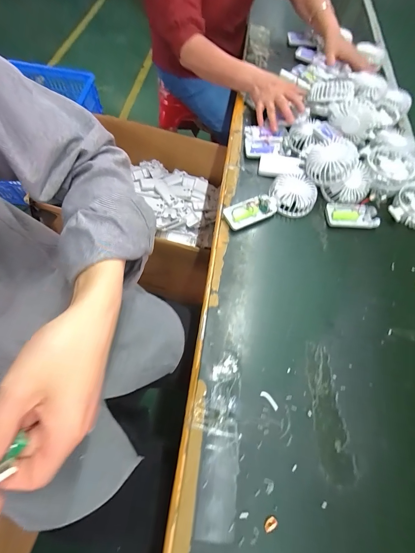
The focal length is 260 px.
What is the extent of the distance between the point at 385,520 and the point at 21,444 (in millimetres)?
400

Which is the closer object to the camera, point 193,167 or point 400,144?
point 400,144

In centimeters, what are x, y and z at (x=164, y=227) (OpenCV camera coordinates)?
(-12.7, -15.0, 78.8)

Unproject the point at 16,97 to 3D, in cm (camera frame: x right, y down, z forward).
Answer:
(-16.8, -15.9, 22.9)

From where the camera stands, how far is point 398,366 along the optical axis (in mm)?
386

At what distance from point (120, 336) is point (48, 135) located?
1.058 feet

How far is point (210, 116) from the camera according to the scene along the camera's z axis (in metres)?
0.87

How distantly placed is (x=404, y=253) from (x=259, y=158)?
326 millimetres

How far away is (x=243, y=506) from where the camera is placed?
1.048ft

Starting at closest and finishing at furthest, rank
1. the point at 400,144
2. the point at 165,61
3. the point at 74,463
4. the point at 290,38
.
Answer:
the point at 74,463
the point at 400,144
the point at 290,38
the point at 165,61

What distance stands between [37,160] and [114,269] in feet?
0.41

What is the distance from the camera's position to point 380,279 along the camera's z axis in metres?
0.44

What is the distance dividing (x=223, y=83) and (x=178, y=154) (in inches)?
12.21

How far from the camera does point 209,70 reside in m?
0.58

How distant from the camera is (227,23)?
65.1cm

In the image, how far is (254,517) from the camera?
0.32 m

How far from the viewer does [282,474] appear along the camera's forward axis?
33.3 cm

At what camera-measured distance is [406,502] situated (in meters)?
0.33

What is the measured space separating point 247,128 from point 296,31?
41.9 cm

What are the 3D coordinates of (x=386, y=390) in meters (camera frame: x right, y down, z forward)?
(0.255, 0.159, 0.374)

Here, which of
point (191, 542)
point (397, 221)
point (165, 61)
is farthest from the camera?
point (165, 61)

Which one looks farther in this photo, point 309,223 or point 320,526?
point 309,223

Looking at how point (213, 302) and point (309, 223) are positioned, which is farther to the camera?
point (309, 223)
